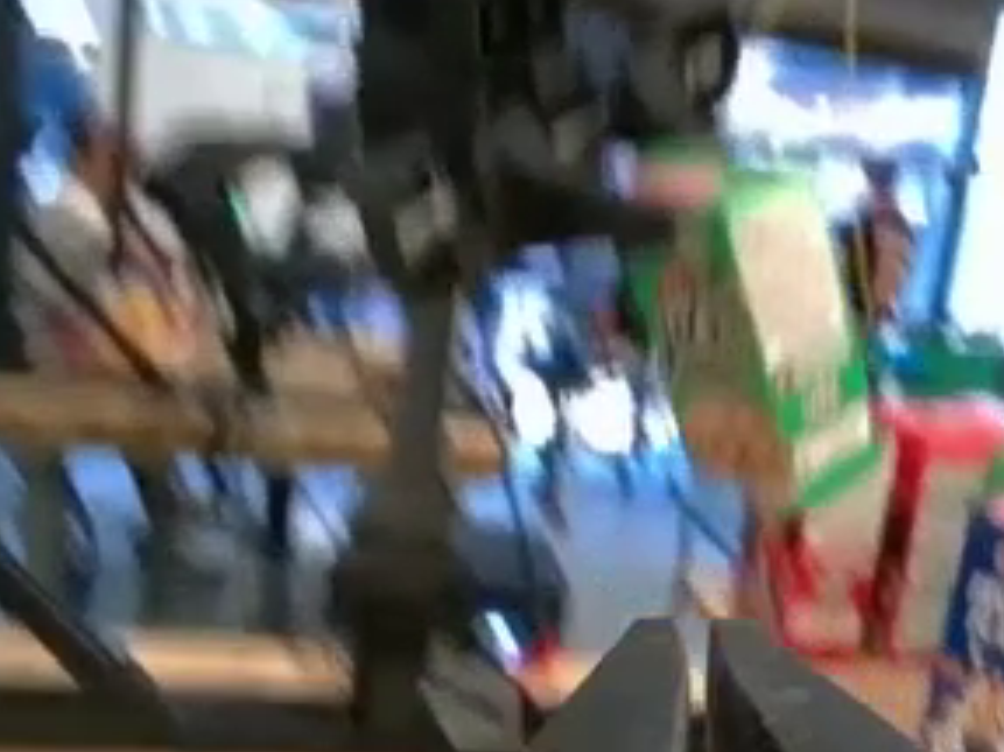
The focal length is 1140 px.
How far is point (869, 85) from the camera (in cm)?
454.8
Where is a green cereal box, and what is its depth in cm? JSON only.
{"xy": [743, 302], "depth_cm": 38.1}
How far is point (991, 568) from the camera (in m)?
0.38
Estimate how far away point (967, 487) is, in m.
0.55
